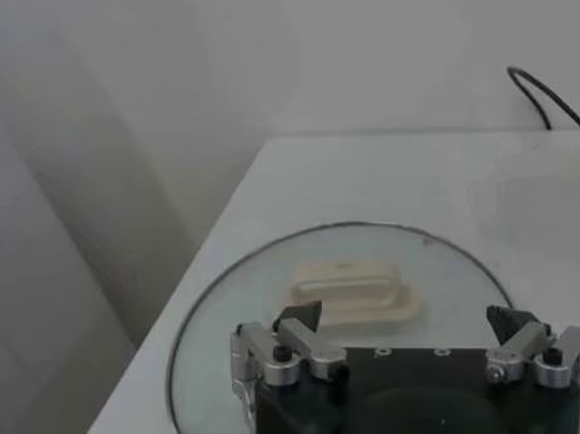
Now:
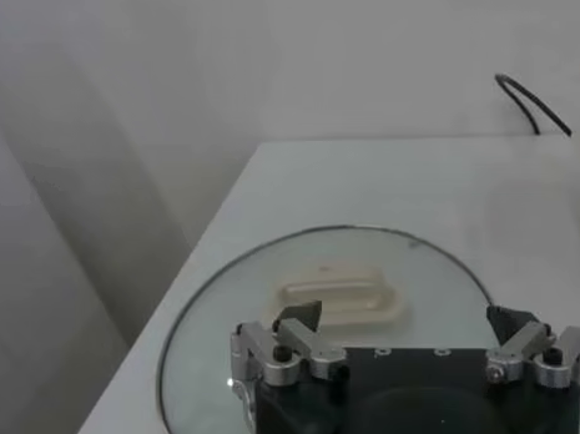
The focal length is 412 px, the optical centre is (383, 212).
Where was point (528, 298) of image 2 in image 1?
[546, 296]
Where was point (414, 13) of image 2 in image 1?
[425, 5]
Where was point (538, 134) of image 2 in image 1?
[550, 129]
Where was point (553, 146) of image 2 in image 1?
[567, 141]
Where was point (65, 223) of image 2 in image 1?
[71, 222]
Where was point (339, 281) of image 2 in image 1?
[354, 278]
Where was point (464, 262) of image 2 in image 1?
[479, 259]
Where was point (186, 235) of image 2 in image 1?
[192, 233]
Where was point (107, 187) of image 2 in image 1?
[113, 185]
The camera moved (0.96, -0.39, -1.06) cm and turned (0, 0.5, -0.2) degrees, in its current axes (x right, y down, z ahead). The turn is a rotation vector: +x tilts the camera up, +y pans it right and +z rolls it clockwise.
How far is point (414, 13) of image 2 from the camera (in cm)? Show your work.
Same point in image 1: (425, 5)
Lens distortion: small
With the camera's turn undone = (425, 5) rotated by (0, -0.5, 0.2) degrees = (422, 5)
Shift in x = 422 - 414 = 8 px, too small to triangulate
Depth by eye ≈ 56.3 cm
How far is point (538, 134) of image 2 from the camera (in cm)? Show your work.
Same point in image 1: (550, 129)
Lens distortion: small
With the camera's turn undone = (550, 129) rotated by (0, -0.5, 0.2) degrees = (546, 130)
Shift in x = 546 - 538 = 8 px, too small to triangulate
Depth by eye ≈ 66.5 cm
